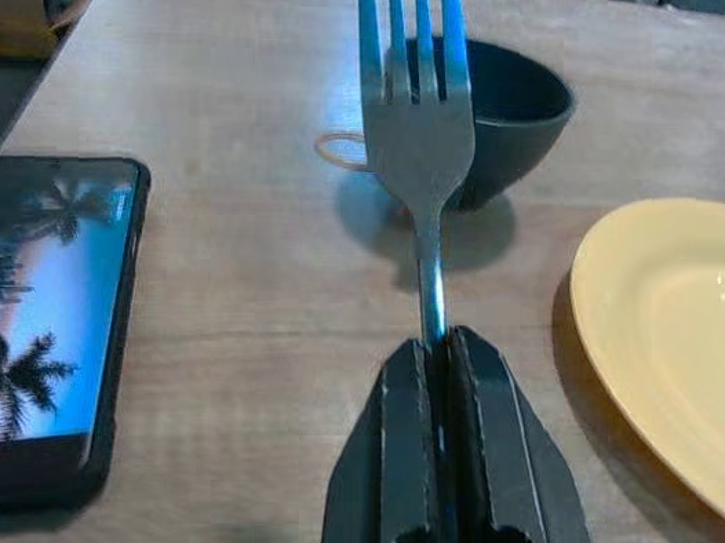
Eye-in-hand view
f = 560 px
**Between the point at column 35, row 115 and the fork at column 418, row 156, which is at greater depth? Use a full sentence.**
As for the point at column 35, row 115 and the fork at column 418, row 156, the farther away is the point at column 35, row 115.

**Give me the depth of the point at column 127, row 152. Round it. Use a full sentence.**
Seen from the camera, the point at column 127, row 152 lies at a depth of 28 cm.

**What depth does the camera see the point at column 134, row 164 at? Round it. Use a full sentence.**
Along the camera's viewing axis, the point at column 134, row 164 is 26 cm out.

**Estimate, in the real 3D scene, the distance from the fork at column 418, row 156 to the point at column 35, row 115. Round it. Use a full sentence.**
A straight line from the fork at column 418, row 156 to the point at column 35, row 115 would be 26 cm long.

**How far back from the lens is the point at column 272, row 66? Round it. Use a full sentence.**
The estimated depth of the point at column 272, row 66 from the camera is 38 cm.

